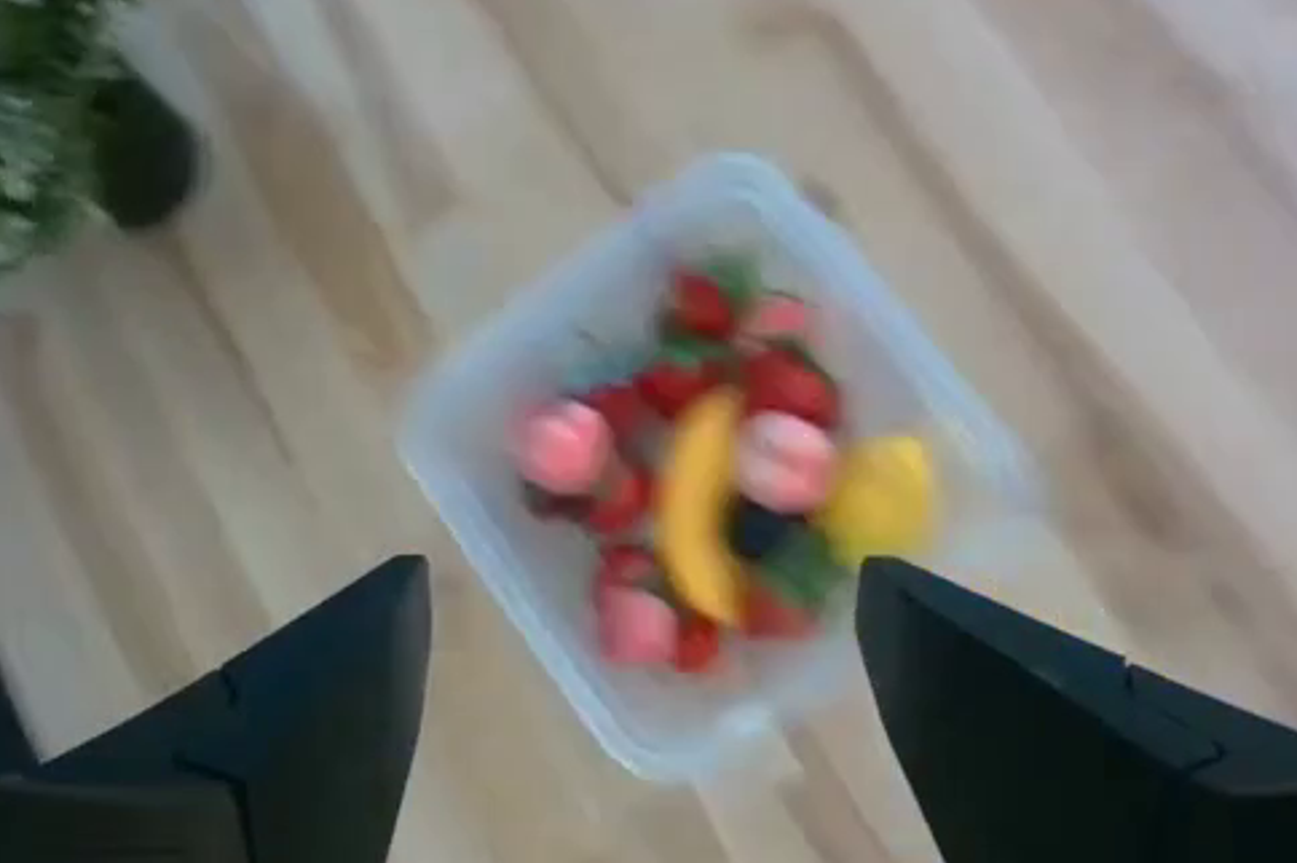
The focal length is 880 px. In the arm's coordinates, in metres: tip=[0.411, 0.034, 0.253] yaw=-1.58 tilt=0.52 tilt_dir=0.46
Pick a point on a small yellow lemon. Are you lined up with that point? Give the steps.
Small yellow lemon: pixel (885, 497)
Going straight down, the gripper lands at: (768, 557)
Error right in the picture ≈ 0.043 m
Error up in the picture ≈ 0.022 m
Picture right, in the arm's axes = (cos(yaw), sin(yaw)) = (cos(-1.58), sin(-1.58)) = (-0.009, -1.000)
Picture up, in the arm's axes = (-sin(yaw), cos(yaw)) = (1.000, -0.009)
Move = error right × picture right + error up × picture up = 0.043 × (-0.009, -1.000) + 0.022 × (1.000, -0.009) = (0.022, -0.043) m
Goal = tip + move = (0.411, 0.034) + (0.022, -0.043) = (0.433, -0.009) m
Length of the move = √(0.022² + (-0.043)²) = 0.048 m
Lined up (within 0.02 m)? 0.048 ≥ 0.02, so no
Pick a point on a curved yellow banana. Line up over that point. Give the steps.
Curved yellow banana: pixel (700, 513)
Going straight down, the gripper lands at: (768, 557)
Error right in the picture ≈ -0.025 m
Error up in the picture ≈ 0.017 m
Picture right, in the arm's axes = (cos(yaw), sin(yaw)) = (cos(-1.58), sin(-1.58)) = (-0.009, -1.000)
Picture up, in the arm's axes = (-sin(yaw), cos(yaw)) = (1.000, -0.009)
Move = error right × picture right + error up × picture up = -0.025 × (-0.009, -1.000) + 0.017 × (1.000, -0.009) = (0.017, 0.025) m
Goal = tip + move = (0.411, 0.034) + (0.017, 0.025) = (0.428, 0.059) m
Length of the move = √(0.017² + 0.025²) = 0.030 m
Lined up to begin with (within 0.02 m)? 0.030 ≥ 0.02, so no
